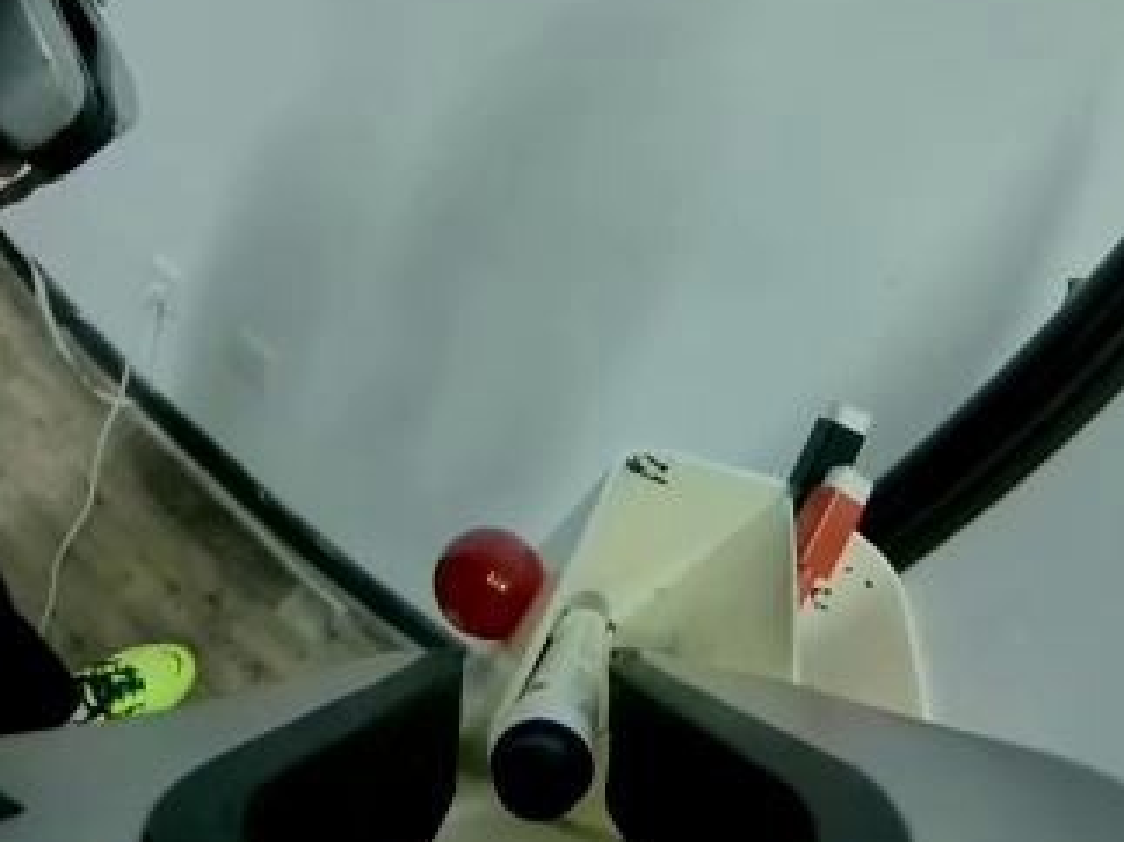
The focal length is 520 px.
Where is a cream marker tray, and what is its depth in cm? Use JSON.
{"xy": [735, 547], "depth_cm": 16.3}
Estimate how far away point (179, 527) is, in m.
0.849
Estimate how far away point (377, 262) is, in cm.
69.3
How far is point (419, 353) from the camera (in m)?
0.731
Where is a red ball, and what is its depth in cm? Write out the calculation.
Location: (488, 582)
Opposite edges: (455, 623), (519, 537)
Apparent size = sqrt((519 - 455)^2 + (623 - 537)^2) = 107 px
Real size: about 2.9 cm
Distance = focal length * real size / apparent size = 520 * 2.9 / 107 = 14.1 cm
